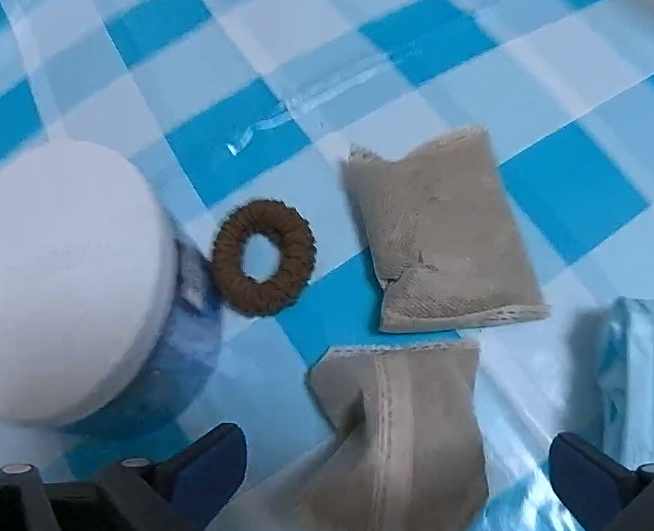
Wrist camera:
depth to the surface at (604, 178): 224 millimeters.
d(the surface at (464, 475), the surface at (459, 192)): 106 millimeters.
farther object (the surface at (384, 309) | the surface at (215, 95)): The surface at (215, 95).
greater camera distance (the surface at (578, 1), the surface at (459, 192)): The surface at (578, 1).
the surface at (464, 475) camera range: 160 millimeters.
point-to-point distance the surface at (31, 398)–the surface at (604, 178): 240 millimeters.
